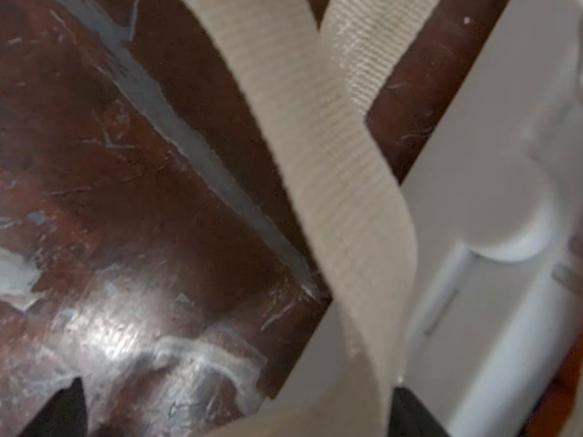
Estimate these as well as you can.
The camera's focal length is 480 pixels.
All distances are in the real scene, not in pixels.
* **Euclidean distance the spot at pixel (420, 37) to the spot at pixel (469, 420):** 8 cm.
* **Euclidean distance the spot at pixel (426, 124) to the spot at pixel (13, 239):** 11 cm.
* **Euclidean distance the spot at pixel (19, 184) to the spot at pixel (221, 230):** 5 cm.
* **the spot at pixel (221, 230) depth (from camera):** 12 cm.
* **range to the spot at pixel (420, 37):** 12 cm.
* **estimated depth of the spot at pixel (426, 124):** 13 cm.
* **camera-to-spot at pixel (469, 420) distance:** 11 cm.
